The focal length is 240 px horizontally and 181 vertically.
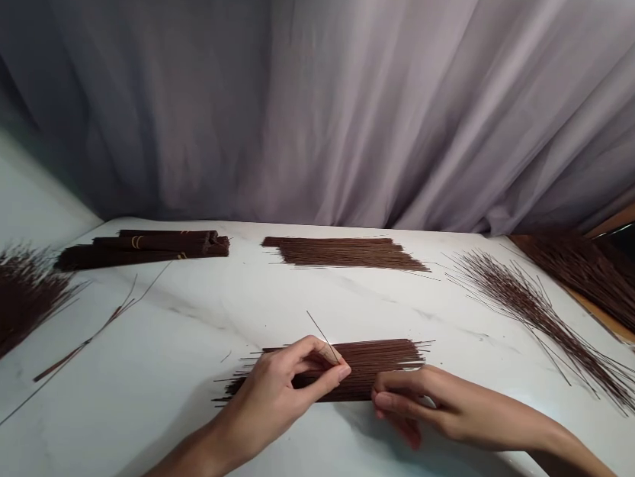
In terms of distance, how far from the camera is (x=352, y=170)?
51.0cm

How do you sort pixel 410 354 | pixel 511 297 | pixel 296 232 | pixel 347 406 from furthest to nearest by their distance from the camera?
pixel 296 232 > pixel 511 297 > pixel 410 354 > pixel 347 406

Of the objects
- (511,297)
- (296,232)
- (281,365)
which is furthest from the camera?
(296,232)

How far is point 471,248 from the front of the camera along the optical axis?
551 millimetres

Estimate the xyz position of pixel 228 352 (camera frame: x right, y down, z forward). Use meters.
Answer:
(-0.121, 0.205, 0.323)

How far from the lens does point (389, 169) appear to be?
477 millimetres

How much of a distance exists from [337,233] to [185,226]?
14.90 inches

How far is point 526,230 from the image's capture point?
567mm

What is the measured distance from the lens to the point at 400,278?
1.490 ft

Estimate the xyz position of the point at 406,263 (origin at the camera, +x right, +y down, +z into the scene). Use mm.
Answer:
(190, 70, 500)

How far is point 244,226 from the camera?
602 millimetres

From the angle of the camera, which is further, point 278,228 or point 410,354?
point 278,228

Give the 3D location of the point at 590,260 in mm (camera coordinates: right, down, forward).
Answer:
(503, 53, 429)

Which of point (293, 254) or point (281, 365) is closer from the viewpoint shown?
point (281, 365)

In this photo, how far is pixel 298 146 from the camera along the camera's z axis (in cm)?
43.5

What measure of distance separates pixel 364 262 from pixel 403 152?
29.4 cm

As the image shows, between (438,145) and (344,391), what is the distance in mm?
566

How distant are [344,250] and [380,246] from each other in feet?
0.285

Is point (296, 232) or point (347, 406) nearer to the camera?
point (347, 406)

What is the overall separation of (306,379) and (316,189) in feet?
1.455

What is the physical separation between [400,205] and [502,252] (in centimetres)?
27.2

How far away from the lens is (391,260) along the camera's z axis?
1.659 feet

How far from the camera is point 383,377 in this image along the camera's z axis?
0.802 feet
